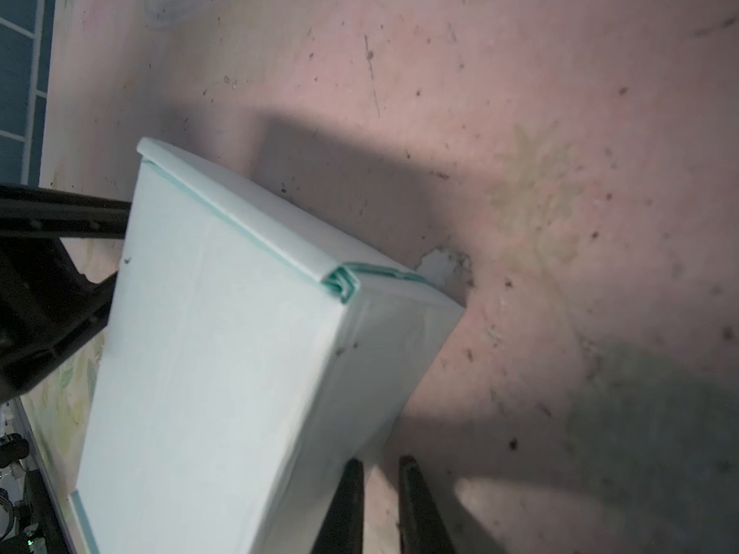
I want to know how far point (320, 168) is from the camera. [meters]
Close to 0.125 m.

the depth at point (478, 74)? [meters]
Looks like 0.091 m.

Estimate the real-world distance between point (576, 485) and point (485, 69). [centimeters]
Roughly 10.1 cm in a straight line.

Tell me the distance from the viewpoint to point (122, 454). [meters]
0.122 m from the camera.

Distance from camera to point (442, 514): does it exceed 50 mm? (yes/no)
Yes

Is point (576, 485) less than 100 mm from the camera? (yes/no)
Yes

